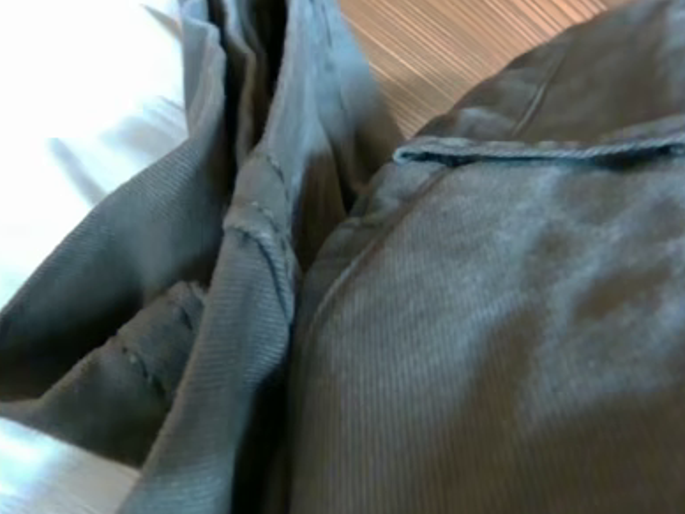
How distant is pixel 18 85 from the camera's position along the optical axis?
27.1cm

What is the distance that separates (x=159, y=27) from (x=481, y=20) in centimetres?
20.2

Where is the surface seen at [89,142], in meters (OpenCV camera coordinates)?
(-0.127, -0.057, 0.275)

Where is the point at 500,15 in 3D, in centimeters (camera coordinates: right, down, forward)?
(10.0, -15.5, 37.8)

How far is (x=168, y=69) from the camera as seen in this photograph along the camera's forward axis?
0.292m

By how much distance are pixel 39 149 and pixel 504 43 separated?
0.286 m

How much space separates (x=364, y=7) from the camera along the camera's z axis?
1.159 feet

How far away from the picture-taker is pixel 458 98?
364 millimetres

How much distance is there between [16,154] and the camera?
26.5cm

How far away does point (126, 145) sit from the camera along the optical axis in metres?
0.279

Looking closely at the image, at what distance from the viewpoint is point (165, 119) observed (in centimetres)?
28.6

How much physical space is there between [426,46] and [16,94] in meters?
0.237

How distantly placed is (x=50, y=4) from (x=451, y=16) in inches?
9.28

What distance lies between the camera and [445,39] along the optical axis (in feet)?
1.199

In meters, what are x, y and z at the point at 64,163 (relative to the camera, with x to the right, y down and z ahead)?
(-0.137, -0.046, 0.271)

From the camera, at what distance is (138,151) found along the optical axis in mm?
279
